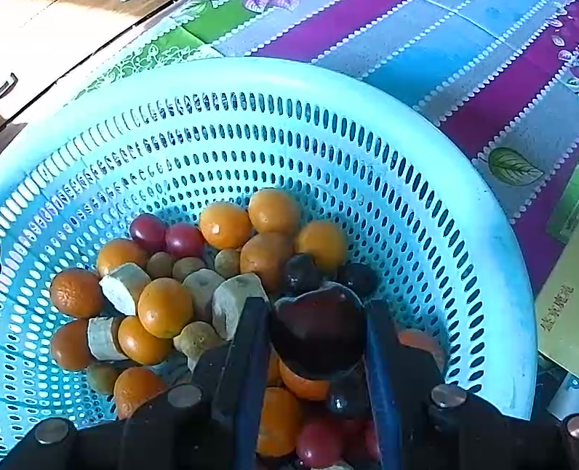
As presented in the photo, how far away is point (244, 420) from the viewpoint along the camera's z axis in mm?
78

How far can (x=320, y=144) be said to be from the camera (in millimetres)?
288

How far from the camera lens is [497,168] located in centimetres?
33.4

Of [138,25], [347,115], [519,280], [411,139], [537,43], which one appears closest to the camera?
[519,280]

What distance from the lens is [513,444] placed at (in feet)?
0.20

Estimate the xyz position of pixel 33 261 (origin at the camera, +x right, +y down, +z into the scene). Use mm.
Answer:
(-188, 22, 291)

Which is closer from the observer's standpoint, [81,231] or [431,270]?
[431,270]

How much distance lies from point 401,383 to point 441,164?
164mm

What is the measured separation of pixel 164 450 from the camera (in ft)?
0.21

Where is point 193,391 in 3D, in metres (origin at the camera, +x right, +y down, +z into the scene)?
(-0.018, 0.030, 0.080)

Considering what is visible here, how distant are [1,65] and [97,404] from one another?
0.92m

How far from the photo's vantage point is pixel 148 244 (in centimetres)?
32.0

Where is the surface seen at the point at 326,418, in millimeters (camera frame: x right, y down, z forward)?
(18, 95, 218)

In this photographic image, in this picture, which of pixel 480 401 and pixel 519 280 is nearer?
pixel 480 401

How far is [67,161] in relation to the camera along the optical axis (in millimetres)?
288

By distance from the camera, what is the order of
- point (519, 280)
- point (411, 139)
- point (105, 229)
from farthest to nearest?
point (105, 229) > point (411, 139) > point (519, 280)

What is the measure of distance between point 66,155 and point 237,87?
0.13 m

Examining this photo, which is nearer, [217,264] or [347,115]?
[347,115]

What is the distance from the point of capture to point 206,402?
0.259 ft

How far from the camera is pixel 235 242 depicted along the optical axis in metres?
0.31

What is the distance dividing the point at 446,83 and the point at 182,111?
0.24 m

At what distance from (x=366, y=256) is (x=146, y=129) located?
17.8 cm

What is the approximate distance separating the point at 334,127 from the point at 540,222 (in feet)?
0.58
